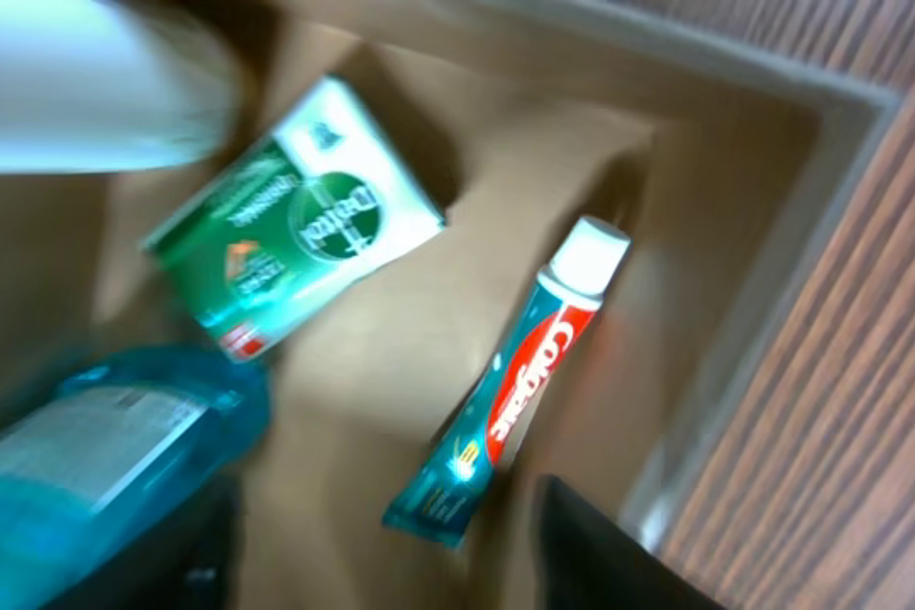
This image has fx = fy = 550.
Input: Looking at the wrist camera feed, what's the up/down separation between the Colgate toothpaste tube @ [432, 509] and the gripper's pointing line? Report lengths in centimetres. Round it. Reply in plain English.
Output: In the gripper frame, the Colgate toothpaste tube @ [432, 509]'s up/down displacement from the approach line is 9 centimetres down.
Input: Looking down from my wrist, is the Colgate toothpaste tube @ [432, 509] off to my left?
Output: no
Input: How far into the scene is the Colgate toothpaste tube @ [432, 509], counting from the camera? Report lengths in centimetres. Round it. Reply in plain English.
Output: In this image, the depth of the Colgate toothpaste tube @ [432, 509] is roughly 21 centimetres.
